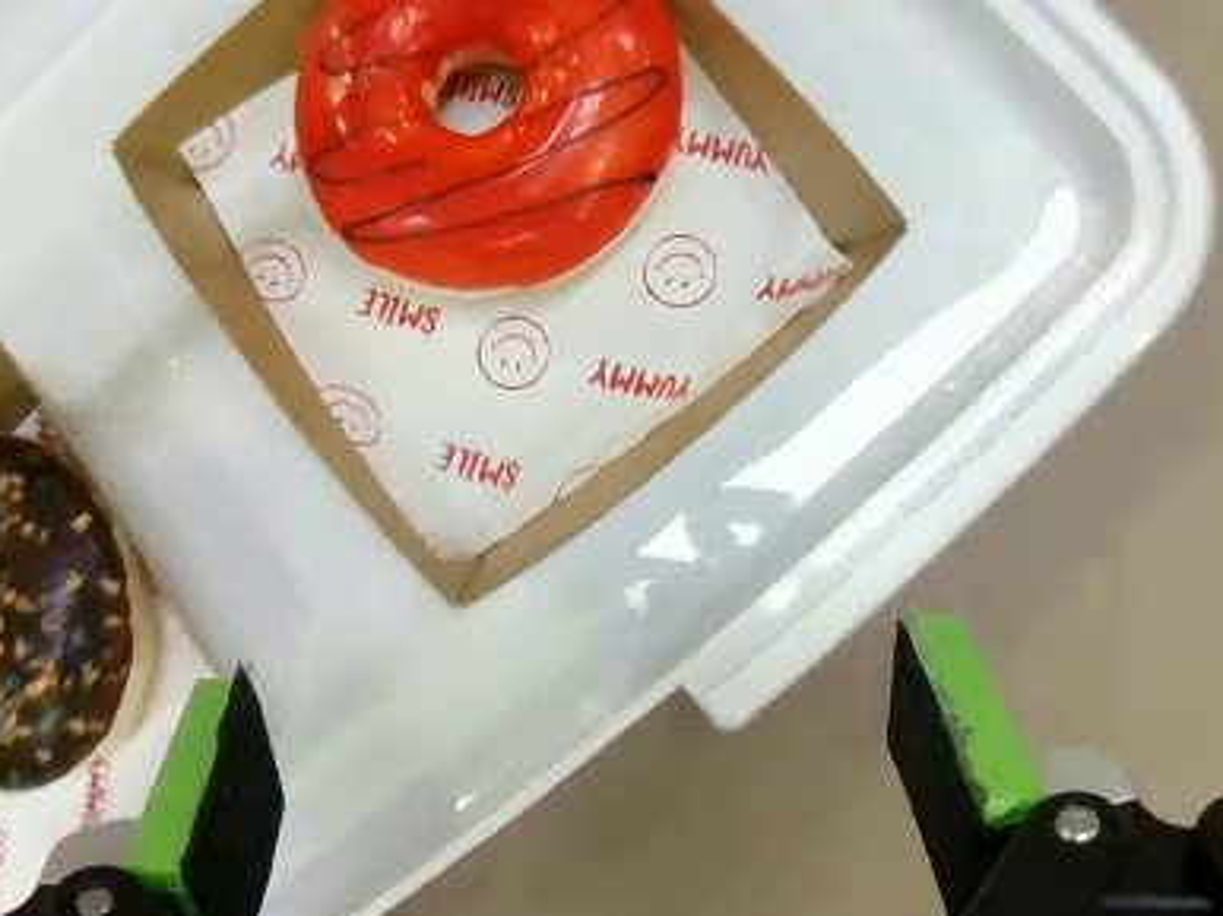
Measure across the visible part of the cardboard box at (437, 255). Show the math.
Real size ≈ 13.4 cm
Edge pixels: (277, 395), (717, 12)
Size in pixels = √((717 - 277)² + (395 - 12)²) = 583 px
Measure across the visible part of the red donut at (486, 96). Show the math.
Real size ≈ 8.7 cm
Edge pixels: (299, 96), (679, 96)
Size in pixels = 679 - 299 = 380 px
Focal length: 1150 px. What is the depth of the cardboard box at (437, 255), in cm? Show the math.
Depth = focal length · real size / size in pixels = 1150 · 13.4 / 583 = 26.4 cm
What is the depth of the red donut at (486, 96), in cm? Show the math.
Depth = focal length · real size / size in pixels = 1150 · 8.7 / 380 = 26.3 cm
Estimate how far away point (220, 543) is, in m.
0.280
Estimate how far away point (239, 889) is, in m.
0.112
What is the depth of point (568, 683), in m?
0.260
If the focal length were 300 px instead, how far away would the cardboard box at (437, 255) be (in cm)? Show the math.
Depth = focal length · real size / size in pixels = 300 · 13.4 / 583 = 6.9 cm
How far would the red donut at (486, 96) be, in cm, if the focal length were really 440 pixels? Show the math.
Depth = focal length · real size / size in pixels = 440 · 8.7 / 380 = 10.1 cm
